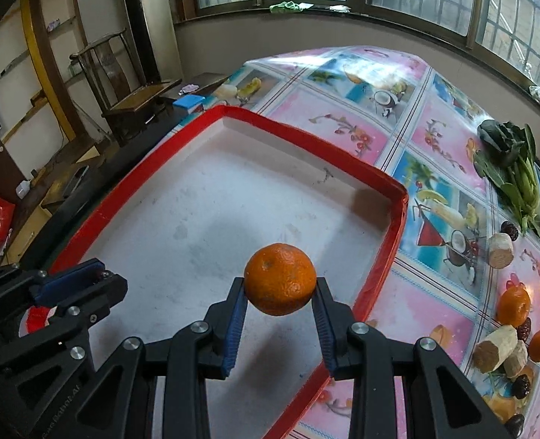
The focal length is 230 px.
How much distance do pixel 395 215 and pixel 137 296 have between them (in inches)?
7.66

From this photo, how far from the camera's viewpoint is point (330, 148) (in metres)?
0.17

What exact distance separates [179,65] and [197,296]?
1.82 meters

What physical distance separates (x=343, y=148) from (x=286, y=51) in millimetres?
1192

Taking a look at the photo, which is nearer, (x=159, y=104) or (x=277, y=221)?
(x=277, y=221)

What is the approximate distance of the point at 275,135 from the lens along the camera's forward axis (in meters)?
0.20

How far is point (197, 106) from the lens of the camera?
0.805ft

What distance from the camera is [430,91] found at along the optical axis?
0.811 ft

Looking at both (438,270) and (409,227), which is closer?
(438,270)

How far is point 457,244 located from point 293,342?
160mm

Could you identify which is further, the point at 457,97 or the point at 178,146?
the point at 457,97

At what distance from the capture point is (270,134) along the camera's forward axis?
199mm

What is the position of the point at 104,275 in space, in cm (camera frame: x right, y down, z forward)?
(-10.8, 3.5, 12.0)

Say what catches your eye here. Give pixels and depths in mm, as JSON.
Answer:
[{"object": "mandarin", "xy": [280, 279], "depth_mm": 102}, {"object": "fruit-printed tablecloth", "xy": [356, 137], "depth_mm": 213}]

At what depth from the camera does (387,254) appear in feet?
0.42

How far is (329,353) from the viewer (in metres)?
0.07

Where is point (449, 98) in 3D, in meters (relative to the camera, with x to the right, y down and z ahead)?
(0.286, -0.200, 0.249)

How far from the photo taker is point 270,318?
131 mm
